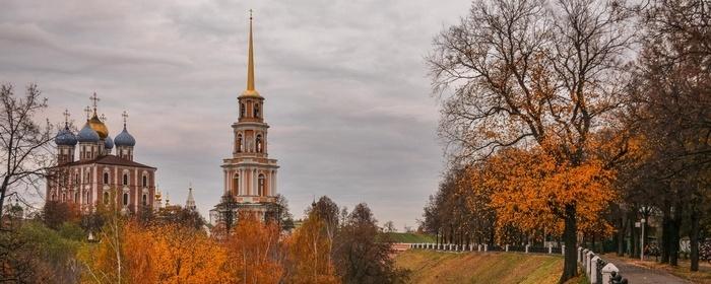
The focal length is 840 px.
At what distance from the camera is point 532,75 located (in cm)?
2739

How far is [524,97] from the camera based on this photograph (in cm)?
2764

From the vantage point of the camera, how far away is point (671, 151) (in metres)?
21.1

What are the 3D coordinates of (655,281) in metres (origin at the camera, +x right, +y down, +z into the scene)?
(9.41, 4.38, 26.34)

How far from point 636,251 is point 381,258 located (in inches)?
845

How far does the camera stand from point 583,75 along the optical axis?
2752 centimetres

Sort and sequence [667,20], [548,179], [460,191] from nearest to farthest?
[667,20] → [548,179] → [460,191]

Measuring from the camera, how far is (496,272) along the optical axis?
183 ft

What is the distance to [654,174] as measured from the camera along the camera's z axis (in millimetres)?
22781

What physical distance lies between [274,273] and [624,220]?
1124 inches

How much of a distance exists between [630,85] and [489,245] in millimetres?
48626

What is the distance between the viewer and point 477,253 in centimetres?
6944

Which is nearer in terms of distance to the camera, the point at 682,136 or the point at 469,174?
the point at 682,136

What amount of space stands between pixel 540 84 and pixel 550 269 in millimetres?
17476

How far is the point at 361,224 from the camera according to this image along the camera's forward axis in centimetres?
7031

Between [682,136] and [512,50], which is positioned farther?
[512,50]

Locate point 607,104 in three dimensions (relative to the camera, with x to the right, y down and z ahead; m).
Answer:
(8.24, -1.21, 27.44)

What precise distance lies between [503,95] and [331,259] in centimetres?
3851

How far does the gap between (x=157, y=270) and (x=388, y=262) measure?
27.3m

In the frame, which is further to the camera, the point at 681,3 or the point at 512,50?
the point at 512,50

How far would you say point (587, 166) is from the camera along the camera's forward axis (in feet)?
86.8

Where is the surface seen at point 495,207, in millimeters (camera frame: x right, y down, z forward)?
(4800, 2252, 28891)

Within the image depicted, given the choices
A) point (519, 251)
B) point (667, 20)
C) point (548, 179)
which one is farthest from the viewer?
point (519, 251)
